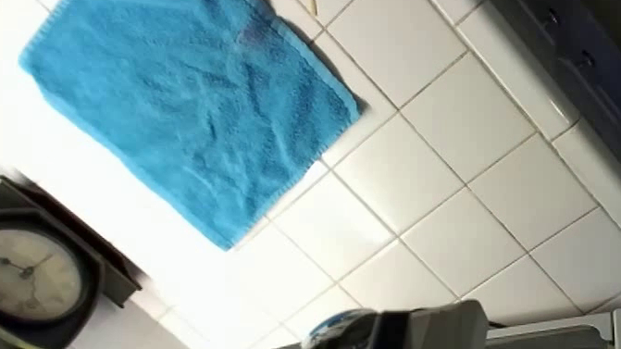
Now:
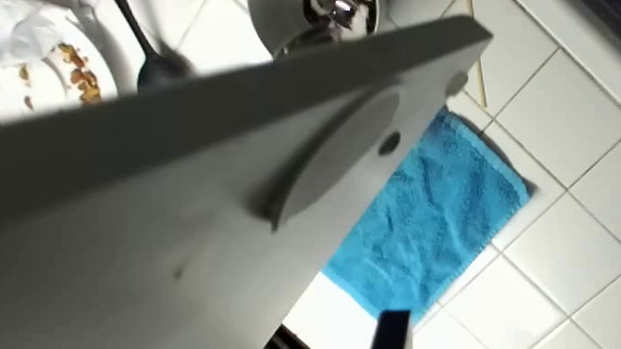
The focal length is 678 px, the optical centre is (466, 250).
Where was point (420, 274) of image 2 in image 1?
[246, 186]
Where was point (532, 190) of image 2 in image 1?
[363, 107]
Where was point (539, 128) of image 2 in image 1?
[371, 43]
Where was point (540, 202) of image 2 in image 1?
[371, 121]
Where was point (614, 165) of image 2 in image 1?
[446, 89]
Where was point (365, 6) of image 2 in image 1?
out of view
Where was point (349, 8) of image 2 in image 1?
out of view
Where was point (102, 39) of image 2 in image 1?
out of view
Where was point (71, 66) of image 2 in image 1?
out of view
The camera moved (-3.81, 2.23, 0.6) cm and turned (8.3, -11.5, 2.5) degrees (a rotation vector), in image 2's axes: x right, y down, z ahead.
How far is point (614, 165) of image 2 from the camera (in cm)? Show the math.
Match in image 1: (446, 89)
Lens distortion: small
Corrected for the turn = (446, 89) rotated by (-8.3, 11.5, -2.5) degrees = (577, 187)
Disparity in x = 577 - 614 = -37 px
Pixels from centre = 577 - 466 = 111 px
Depth = (focal length · move right - pixels from centre · move ahead) / disparity = (678 · (-3.81) - 111 · 0.6) / (-37) = (-2583.18 - 66.6) / (-37) = -2649.78 / (-37) = 71.6 cm
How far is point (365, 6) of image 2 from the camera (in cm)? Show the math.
Match in image 1: out of view, so can't triangulate
Depth by eye ≈ 70.5 cm
